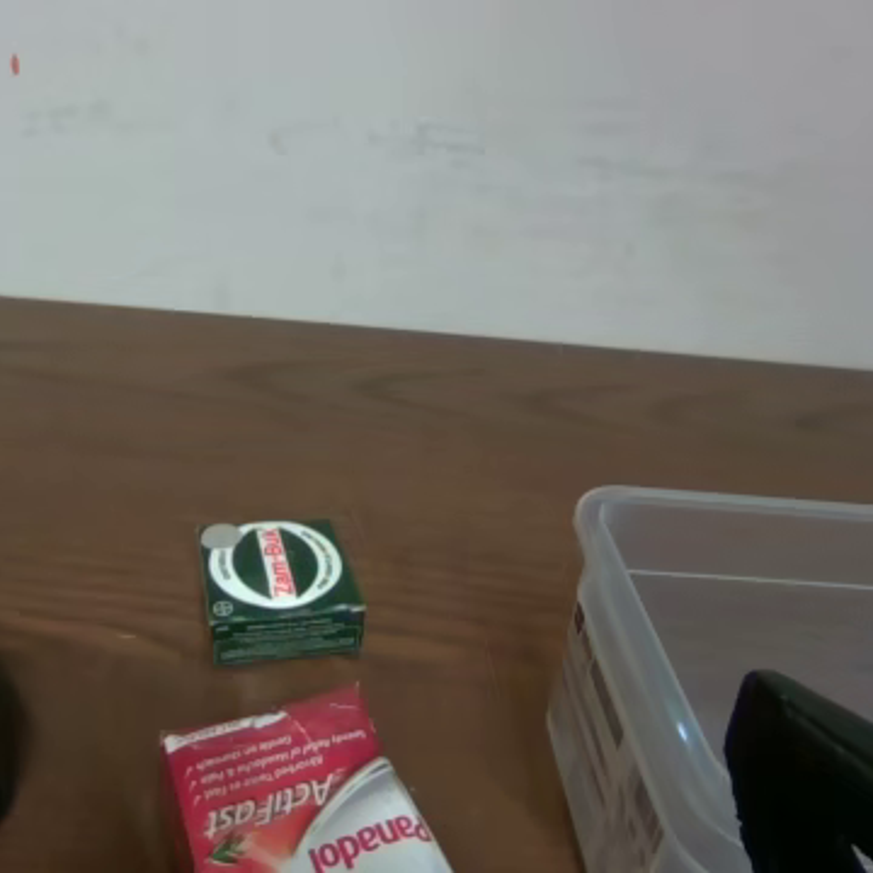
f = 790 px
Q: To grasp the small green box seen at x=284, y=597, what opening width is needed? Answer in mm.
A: Close to 64mm.
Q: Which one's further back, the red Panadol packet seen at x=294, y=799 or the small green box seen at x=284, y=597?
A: That's the small green box.
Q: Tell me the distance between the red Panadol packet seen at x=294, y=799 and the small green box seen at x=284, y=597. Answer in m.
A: Roughly 0.098m.
